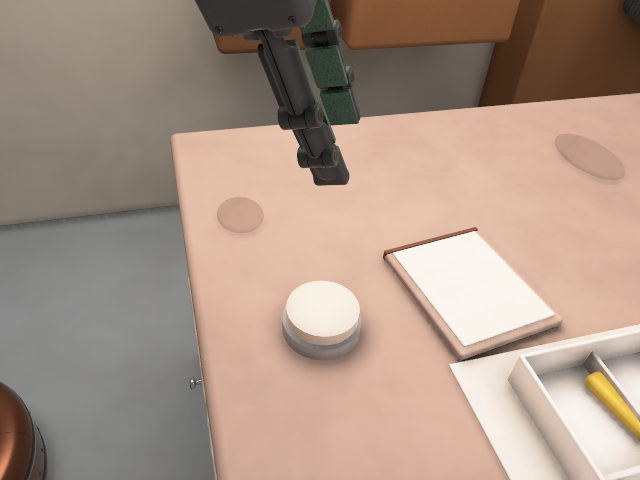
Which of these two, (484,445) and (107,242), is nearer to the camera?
(484,445)

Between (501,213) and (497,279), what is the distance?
20.0 cm

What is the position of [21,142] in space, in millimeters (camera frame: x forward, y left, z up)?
(1789, 975, 319)

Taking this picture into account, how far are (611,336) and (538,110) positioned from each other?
0.74 m

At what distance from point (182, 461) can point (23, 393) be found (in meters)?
0.49

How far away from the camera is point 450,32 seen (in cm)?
153.1

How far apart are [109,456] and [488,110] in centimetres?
125.6

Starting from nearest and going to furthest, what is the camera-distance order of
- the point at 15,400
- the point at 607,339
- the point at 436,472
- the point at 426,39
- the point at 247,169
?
1. the point at 436,472
2. the point at 607,339
3. the point at 247,169
4. the point at 15,400
5. the point at 426,39

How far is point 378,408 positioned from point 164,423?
944 millimetres

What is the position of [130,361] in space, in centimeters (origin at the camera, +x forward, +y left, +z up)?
(158.3, 54.8, -35.1)

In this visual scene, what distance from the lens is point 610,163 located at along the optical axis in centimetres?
114.2

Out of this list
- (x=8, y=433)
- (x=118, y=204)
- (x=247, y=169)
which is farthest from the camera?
(x=118, y=204)

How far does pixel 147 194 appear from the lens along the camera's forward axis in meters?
2.05

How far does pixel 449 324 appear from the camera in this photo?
0.76 metres

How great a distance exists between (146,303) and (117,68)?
745 mm

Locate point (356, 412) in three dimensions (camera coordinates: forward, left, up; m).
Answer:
(0.677, -0.045, -0.213)

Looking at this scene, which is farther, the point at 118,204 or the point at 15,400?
the point at 118,204

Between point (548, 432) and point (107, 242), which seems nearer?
point (548, 432)

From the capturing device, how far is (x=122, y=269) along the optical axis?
6.083 ft

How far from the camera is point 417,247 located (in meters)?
0.89

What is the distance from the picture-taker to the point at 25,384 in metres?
1.51

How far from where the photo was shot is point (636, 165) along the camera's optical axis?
114.6 centimetres

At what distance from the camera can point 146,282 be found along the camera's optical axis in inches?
71.51
